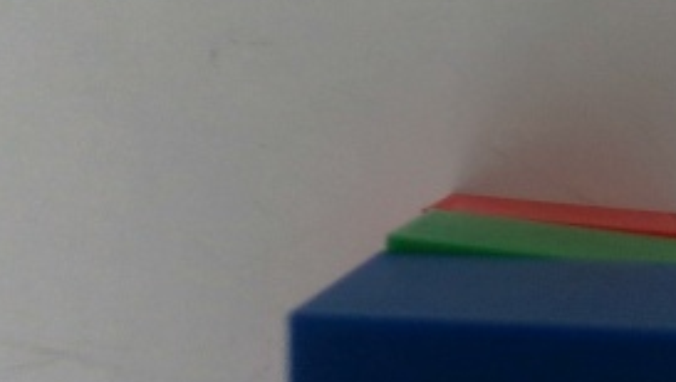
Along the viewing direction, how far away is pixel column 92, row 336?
About 23.4 cm
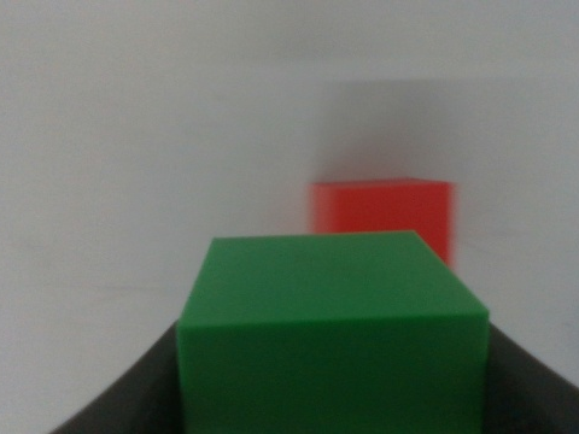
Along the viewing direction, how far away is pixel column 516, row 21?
About 24.3 cm
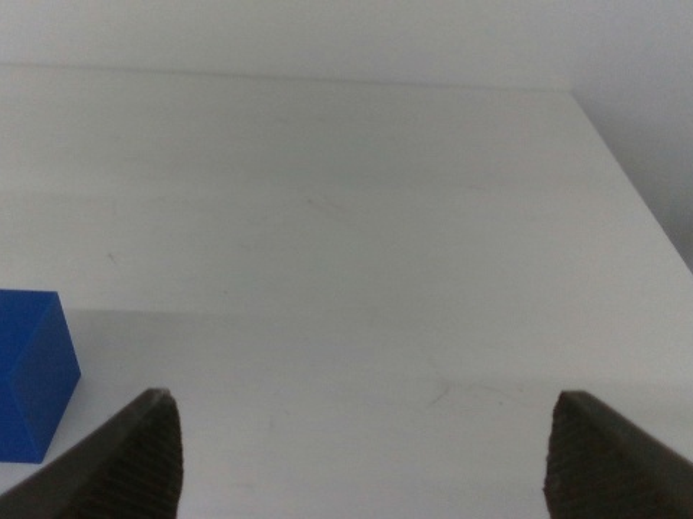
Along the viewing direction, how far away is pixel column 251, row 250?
About 39.6 cm
